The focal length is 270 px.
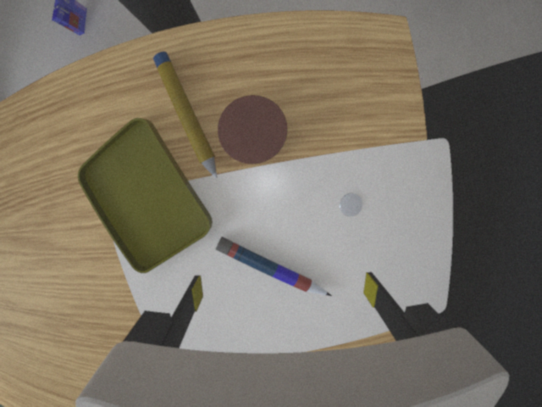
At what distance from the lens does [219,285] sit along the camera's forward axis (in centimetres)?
28.7

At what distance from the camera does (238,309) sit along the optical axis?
0.293 metres

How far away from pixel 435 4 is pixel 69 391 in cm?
209.8

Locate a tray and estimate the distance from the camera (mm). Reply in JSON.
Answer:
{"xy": [143, 197], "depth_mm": 262}

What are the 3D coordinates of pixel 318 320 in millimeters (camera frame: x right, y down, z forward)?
(58, 142, 299)

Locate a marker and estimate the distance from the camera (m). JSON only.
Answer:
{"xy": [268, 266], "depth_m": 0.267}

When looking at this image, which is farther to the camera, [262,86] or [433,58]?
[433,58]

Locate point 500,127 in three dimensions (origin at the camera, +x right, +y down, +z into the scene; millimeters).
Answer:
(493, -163, 403)

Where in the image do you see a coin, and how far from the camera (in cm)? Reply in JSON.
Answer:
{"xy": [351, 204], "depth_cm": 27.0}

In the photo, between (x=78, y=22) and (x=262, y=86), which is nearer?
(x=262, y=86)

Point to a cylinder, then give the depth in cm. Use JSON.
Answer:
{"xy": [252, 129], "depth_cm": 22.2}

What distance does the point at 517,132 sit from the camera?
35.8cm

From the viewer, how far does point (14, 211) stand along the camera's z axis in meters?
0.264

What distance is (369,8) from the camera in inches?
39.30

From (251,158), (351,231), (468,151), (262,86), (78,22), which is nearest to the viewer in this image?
(251,158)

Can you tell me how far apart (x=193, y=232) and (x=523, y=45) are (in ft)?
7.483

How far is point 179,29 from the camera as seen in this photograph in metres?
0.231

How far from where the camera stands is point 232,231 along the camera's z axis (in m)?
0.275

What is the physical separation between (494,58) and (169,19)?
1.780 metres

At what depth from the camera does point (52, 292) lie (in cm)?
28.9

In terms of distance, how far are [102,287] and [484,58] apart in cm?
191.9
